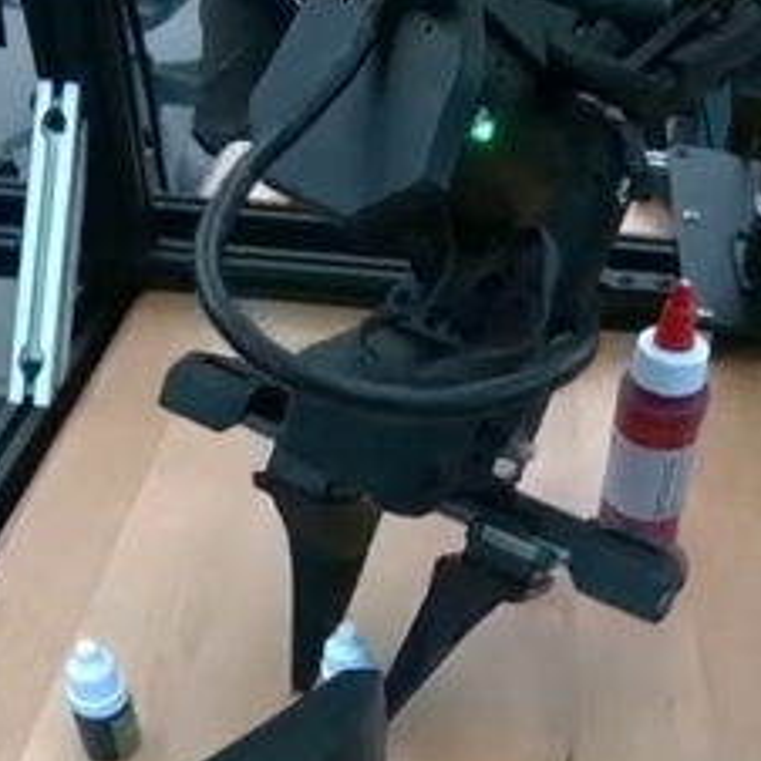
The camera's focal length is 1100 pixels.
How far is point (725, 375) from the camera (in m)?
0.56
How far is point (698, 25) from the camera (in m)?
0.31
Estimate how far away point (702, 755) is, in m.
0.39
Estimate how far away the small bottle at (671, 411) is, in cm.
41.2
